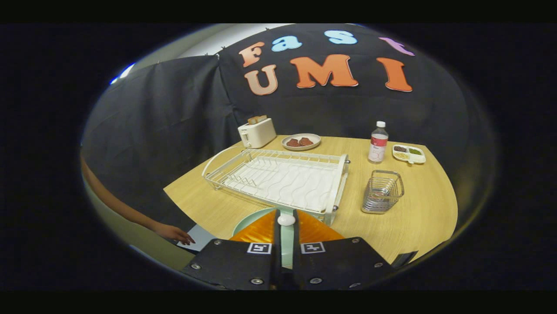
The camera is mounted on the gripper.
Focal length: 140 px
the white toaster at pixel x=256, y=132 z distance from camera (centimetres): 71
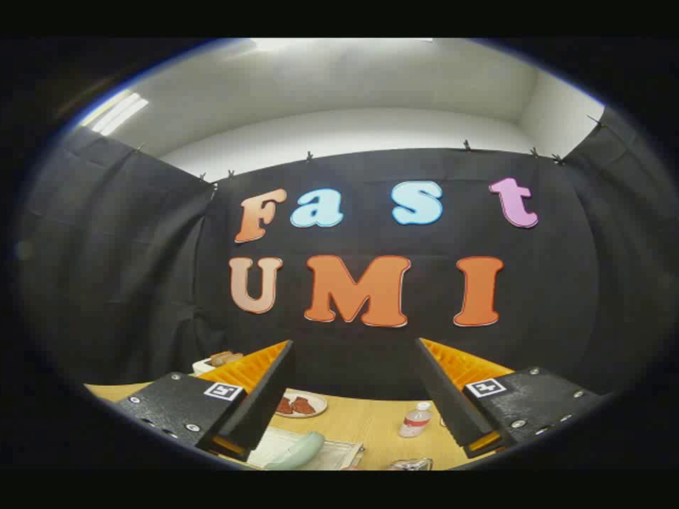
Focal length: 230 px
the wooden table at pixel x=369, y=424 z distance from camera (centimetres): 49
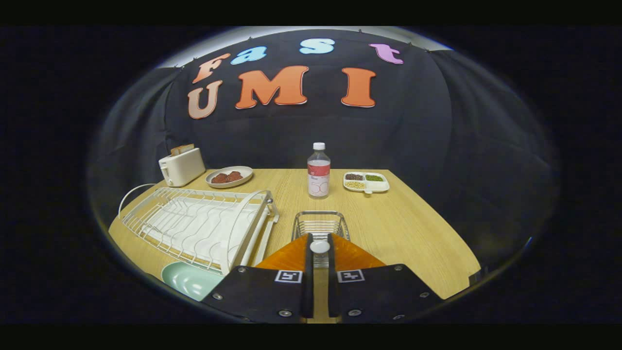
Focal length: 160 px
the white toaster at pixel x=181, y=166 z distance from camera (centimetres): 47
